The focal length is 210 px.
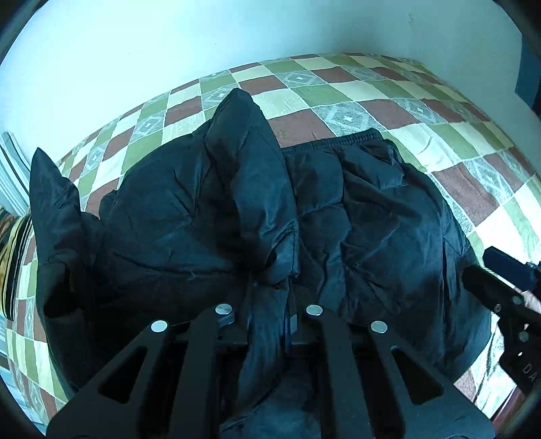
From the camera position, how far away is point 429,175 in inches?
7.70

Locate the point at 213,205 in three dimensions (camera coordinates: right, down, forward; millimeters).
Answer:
(-49, -12, 173)

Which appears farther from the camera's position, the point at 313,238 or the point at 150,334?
the point at 313,238

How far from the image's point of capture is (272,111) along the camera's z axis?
0.321 meters

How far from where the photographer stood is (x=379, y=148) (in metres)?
0.204

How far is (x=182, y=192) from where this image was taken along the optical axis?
6.90 inches

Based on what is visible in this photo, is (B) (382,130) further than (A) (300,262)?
Yes

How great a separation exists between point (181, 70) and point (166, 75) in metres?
0.053

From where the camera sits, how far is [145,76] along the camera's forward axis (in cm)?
47.3

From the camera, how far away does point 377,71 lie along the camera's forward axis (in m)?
0.373

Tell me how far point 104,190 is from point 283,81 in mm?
435

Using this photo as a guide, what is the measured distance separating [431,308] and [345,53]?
0.698 meters

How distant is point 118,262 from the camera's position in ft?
0.516

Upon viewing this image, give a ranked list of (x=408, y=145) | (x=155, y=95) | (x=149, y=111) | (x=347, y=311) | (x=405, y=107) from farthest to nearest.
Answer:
(x=155, y=95), (x=149, y=111), (x=405, y=107), (x=408, y=145), (x=347, y=311)

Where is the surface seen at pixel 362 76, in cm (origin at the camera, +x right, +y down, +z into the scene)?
(21.1, -32.8, 36.1)

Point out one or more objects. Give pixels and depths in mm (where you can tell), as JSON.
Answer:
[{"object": "checked bedspread", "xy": [338, 88], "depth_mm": 338}, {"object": "sleeve", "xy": [243, 142]}, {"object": "black puffer jacket", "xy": [372, 220], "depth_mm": 164}]

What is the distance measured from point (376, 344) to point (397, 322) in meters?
0.093

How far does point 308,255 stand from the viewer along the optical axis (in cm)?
15.2
